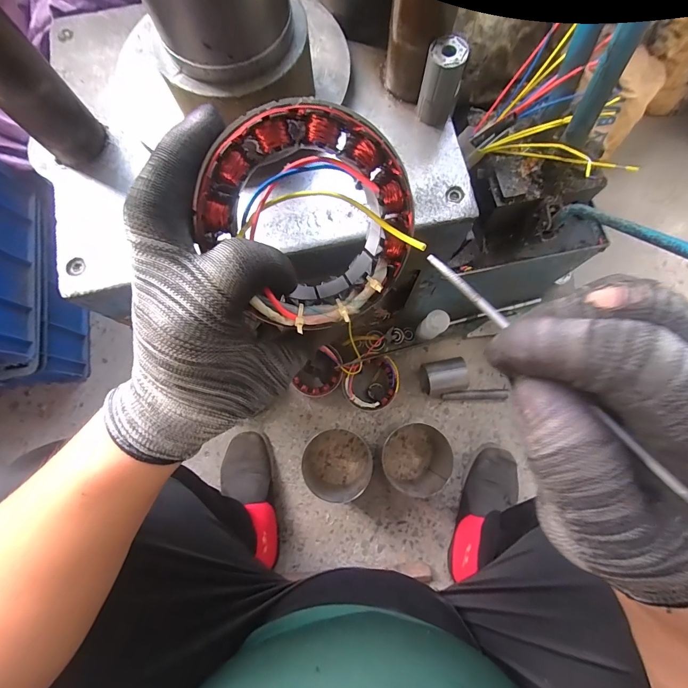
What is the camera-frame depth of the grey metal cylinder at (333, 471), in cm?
68.7
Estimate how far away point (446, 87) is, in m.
0.36
